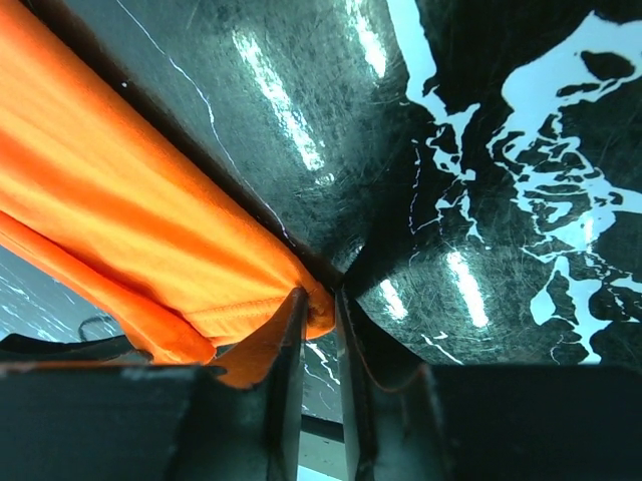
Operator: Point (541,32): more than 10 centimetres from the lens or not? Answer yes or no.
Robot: no
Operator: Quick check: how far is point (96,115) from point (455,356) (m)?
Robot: roughly 0.149 metres
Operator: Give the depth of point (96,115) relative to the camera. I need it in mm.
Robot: roughly 119 millimetres
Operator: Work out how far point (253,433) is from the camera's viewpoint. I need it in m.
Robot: roughly 0.060 metres
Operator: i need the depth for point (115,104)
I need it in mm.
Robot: roughly 116 millimetres
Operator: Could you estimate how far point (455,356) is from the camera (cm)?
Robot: roughly 15.0 centimetres
